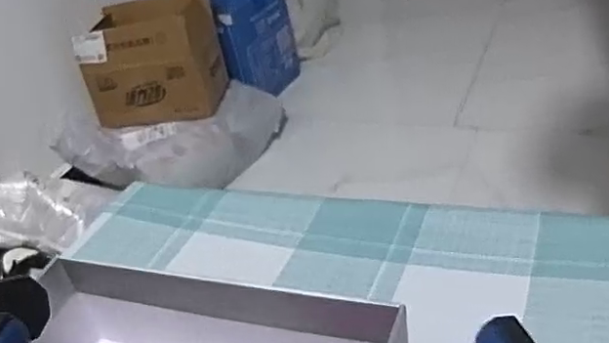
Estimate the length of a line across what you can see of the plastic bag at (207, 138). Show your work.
Physical size ≈ 45.3 cm
Edge pixels: (74, 166), (281, 124)
Apparent size = sqrt((281 - 74)^2 + (166 - 124)^2) = 211 px
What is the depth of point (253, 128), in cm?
125.0
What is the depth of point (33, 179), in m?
1.104
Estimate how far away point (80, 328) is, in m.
0.310
